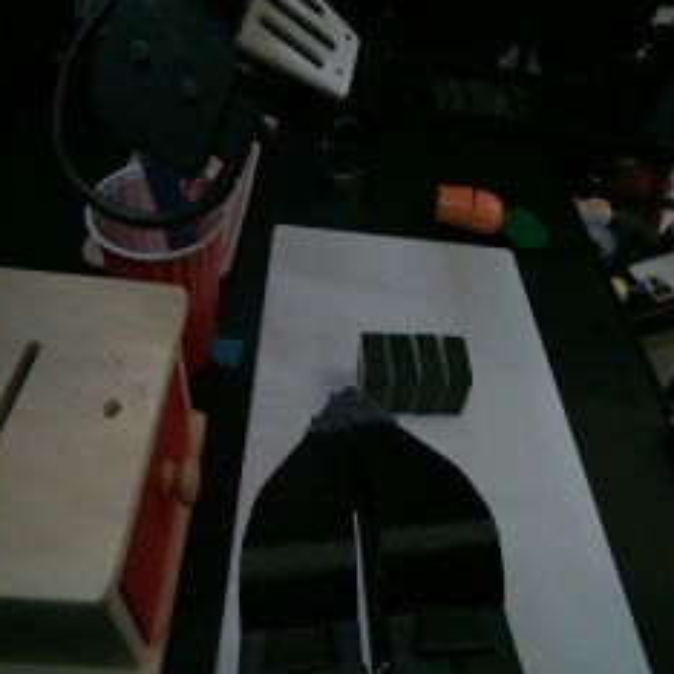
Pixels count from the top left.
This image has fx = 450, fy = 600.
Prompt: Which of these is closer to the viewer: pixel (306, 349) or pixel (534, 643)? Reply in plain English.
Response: Pixel (534, 643), I think.

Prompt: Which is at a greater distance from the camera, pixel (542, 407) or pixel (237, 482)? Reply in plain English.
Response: pixel (542, 407)

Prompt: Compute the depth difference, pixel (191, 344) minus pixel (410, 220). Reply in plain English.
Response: -19 centimeters.

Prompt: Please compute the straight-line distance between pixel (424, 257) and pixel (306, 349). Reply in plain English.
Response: Roughly 17 centimeters in a straight line.

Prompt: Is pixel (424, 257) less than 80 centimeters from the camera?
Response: Yes.

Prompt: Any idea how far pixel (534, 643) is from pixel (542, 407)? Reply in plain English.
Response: 16 centimeters or so.

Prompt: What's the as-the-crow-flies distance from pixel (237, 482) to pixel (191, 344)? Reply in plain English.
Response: Roughly 9 centimeters in a straight line.

